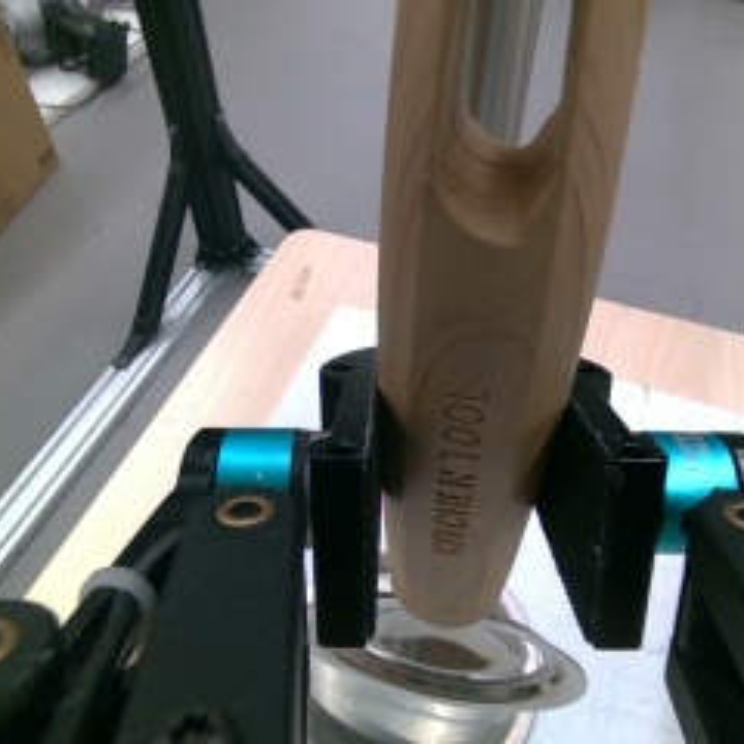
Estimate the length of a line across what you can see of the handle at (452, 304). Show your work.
Real size ≈ 2.6 cm
Opposite edges: (378, 298), (588, 317)
Size in the image = √((588 - 378)² + (317 - 298)²) = 211 px
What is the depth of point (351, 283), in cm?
60.1
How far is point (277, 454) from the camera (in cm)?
8.6
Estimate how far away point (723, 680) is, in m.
0.073
